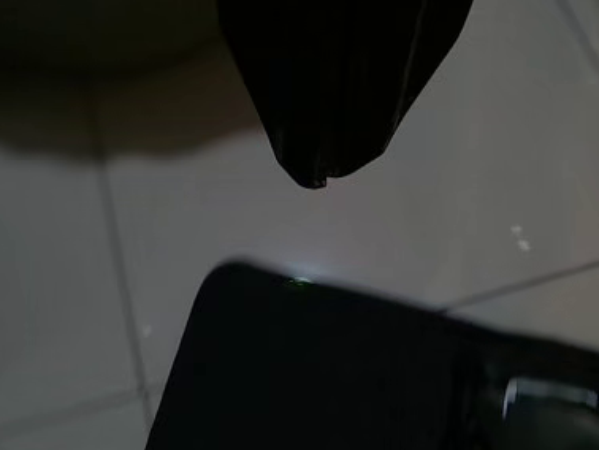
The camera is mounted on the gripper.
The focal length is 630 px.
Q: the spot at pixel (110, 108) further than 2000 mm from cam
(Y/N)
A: N.
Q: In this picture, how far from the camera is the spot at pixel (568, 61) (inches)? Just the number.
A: 29.3
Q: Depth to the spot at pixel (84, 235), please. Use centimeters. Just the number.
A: 67.5
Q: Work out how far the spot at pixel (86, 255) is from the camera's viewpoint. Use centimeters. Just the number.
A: 66.4
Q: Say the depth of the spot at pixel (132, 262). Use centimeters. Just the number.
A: 66.0
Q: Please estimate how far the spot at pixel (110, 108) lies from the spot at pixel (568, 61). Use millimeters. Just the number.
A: 542
